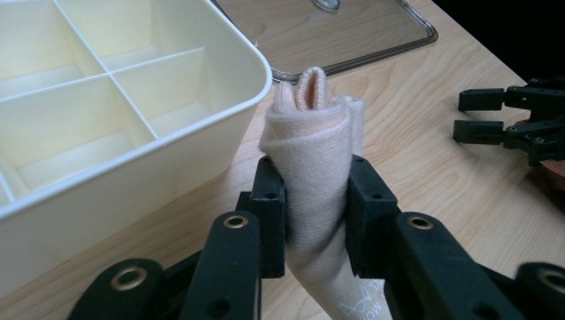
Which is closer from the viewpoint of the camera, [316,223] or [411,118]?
[316,223]

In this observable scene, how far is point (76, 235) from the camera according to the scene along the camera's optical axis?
121 millimetres

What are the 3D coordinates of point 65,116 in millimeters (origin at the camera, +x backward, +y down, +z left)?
(-148, -23, 112)

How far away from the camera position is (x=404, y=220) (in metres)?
0.07

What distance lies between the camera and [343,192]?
8.6 cm

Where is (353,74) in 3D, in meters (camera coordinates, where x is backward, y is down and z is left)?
(-0.298, -0.089, -0.073)

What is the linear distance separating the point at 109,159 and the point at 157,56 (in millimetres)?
95

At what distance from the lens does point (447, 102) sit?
32.8 centimetres

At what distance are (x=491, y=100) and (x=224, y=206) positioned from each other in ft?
0.98

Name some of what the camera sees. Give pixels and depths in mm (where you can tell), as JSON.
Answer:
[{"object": "divided tray", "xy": [135, 100]}, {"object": "rolled pink cloth", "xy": [313, 152], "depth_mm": 79}]

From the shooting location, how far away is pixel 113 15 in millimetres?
190

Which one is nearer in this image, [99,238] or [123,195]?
[123,195]

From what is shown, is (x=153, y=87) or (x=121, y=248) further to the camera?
(x=153, y=87)

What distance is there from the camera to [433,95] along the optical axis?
1.066 ft

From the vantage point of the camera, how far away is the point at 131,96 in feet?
0.55

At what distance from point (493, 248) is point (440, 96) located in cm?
17.3

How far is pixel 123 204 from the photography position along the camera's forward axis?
0.13 m

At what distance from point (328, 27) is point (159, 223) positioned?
0.28 m
